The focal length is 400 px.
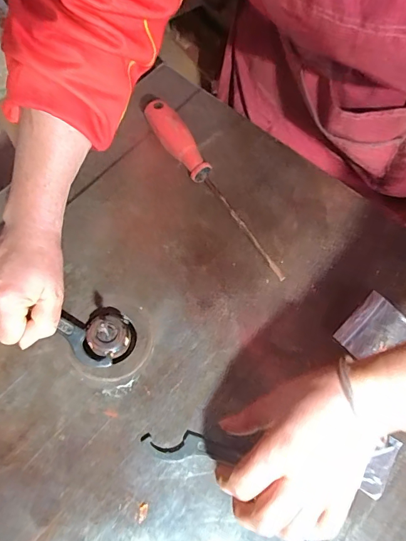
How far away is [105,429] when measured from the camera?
360mm

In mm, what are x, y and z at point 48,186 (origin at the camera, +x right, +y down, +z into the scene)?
(-144, -78, 370)

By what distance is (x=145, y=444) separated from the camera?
0.355m

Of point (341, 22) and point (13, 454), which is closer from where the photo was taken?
point (341, 22)

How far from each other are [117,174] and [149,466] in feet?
1.064

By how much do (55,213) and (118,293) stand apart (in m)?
0.100

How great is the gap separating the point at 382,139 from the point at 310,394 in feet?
0.909

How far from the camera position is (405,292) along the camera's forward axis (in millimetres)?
440

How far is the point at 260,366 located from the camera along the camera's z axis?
39.8 cm

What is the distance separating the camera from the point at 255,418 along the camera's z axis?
13.28 inches

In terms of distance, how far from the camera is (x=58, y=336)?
385 mm

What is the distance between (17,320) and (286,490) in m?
0.263

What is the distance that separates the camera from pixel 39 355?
38.0 cm

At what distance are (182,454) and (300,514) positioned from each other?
0.113 m

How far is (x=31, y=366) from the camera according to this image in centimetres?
37.6

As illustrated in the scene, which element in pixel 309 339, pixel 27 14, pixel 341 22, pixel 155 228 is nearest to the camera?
pixel 341 22

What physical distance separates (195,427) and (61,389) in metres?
0.135

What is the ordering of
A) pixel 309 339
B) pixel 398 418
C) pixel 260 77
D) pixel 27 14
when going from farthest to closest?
pixel 260 77 → pixel 309 339 → pixel 27 14 → pixel 398 418

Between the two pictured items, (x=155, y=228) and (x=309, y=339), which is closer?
(x=309, y=339)

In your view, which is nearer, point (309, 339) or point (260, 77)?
point (309, 339)

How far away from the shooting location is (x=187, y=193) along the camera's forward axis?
472 millimetres

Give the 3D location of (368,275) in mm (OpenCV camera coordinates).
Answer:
(177, 7, 445)

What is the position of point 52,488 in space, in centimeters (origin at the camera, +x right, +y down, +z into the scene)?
(-13.4, 19.4, 33.4)
